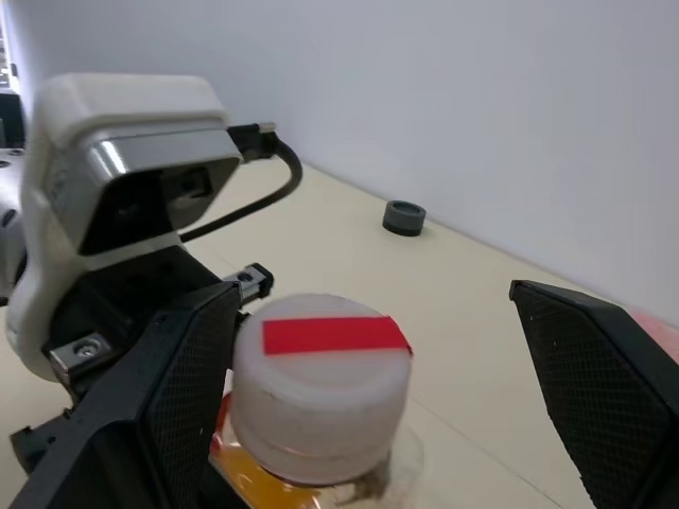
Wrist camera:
From the lens, the cap is about 8.7 centimeters away.
The cap is roughly 4.0 centimeters across.
